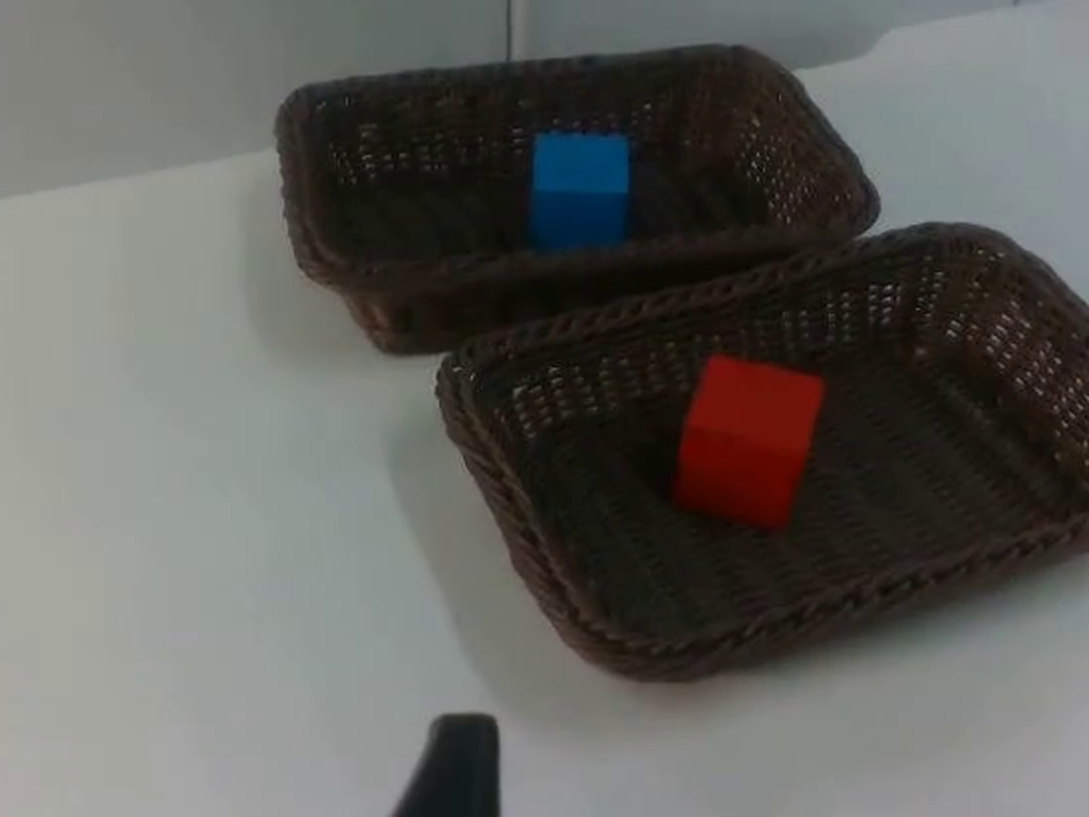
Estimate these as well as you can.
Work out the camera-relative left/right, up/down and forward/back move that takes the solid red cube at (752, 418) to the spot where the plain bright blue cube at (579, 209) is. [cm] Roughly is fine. left by 6 centimeters / up by 11 centimeters / forward by 12 centimeters
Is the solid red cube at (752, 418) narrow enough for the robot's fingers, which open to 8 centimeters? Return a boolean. true
